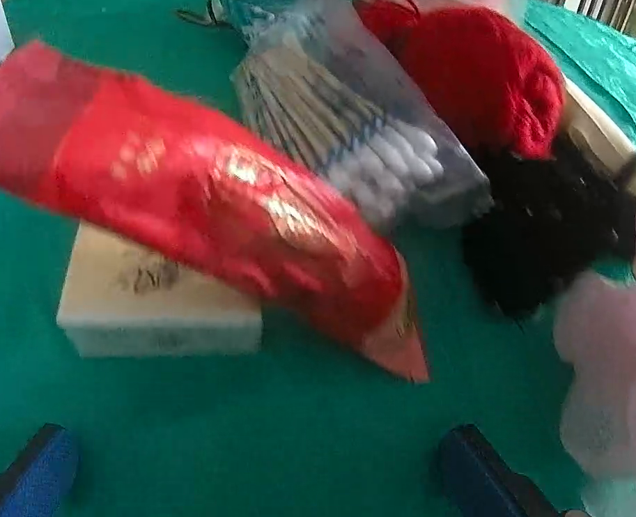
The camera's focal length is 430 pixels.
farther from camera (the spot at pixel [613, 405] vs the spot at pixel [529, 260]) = spot at pixel [529, 260]
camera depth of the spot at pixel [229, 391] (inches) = 4.6
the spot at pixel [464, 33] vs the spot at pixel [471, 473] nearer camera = spot at pixel [471, 473]
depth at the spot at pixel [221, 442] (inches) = 4.2
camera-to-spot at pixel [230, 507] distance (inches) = 3.8
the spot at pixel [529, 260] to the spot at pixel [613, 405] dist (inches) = 2.1
